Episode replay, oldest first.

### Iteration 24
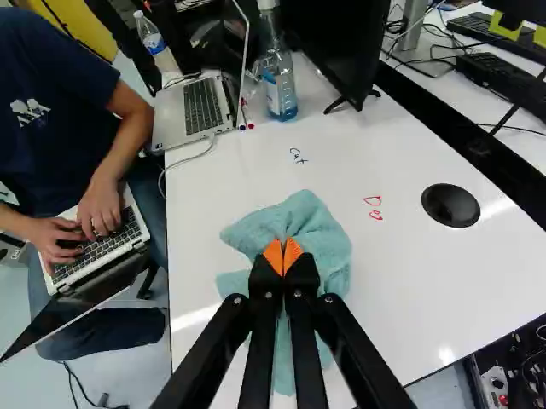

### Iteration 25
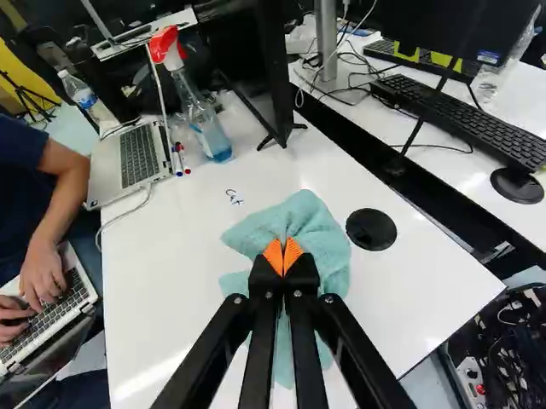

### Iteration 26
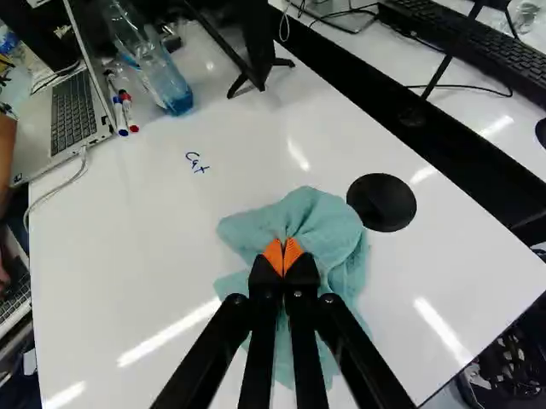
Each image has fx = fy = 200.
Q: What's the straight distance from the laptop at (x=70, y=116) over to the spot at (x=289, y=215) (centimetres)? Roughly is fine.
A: Roughly 55 centimetres in a straight line.
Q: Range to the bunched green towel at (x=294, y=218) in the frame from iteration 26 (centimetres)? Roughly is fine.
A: I'd estimate 21 centimetres.
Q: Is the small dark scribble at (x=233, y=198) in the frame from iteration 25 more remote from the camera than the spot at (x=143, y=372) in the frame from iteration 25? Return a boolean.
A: True
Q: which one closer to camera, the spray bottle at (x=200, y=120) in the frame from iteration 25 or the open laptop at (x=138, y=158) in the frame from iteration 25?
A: The spray bottle is closest.
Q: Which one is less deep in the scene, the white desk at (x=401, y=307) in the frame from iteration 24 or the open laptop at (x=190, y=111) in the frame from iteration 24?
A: The white desk is closer.
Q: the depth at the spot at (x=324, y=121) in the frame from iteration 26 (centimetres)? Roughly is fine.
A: 35 centimetres.
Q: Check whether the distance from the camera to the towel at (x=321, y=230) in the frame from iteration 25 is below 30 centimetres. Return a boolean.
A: True
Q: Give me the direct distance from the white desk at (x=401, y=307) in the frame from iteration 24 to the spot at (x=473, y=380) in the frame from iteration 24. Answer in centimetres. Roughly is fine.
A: About 86 centimetres, straight-line.
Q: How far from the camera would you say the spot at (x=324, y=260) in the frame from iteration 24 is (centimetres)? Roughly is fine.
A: That's 19 centimetres.
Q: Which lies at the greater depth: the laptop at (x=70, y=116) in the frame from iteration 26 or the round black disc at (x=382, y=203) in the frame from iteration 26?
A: The farther one is the laptop.
